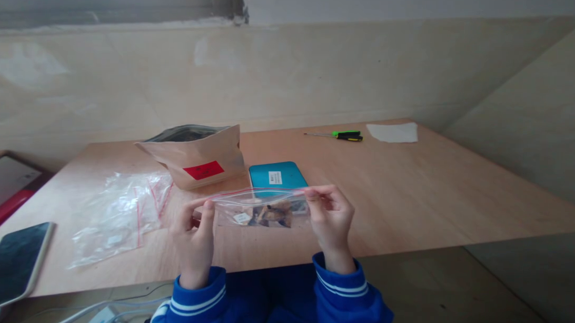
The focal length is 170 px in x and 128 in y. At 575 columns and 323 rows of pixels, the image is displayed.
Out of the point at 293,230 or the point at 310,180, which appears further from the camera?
the point at 310,180

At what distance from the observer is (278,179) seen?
416 mm

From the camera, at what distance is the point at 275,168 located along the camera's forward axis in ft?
1.457

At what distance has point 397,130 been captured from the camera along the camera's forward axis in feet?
2.246

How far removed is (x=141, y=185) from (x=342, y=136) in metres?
0.623

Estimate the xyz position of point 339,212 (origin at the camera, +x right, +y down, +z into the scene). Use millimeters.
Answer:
(65, 89, 242)

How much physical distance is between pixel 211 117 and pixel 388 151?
0.581m

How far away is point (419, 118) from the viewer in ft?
2.427

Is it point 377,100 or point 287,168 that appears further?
point 377,100

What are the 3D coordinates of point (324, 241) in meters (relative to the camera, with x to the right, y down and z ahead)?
(0.045, 0.140, 0.239)

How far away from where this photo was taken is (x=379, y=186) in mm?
476

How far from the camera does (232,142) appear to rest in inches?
12.00

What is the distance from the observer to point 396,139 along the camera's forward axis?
639 millimetres

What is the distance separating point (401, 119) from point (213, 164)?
2.476 ft

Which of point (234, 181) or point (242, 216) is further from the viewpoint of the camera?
point (234, 181)

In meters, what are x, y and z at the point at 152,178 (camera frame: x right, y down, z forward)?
(-0.341, 0.060, 0.371)

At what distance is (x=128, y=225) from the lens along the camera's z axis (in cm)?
29.3

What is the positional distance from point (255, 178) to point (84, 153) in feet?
1.921

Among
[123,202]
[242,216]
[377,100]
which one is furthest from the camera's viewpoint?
[377,100]

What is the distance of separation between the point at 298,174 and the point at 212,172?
0.209 meters

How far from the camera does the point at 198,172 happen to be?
316 mm

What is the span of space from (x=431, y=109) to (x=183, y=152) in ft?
2.798

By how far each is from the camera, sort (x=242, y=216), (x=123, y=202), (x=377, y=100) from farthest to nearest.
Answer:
(x=377, y=100) > (x=123, y=202) > (x=242, y=216)
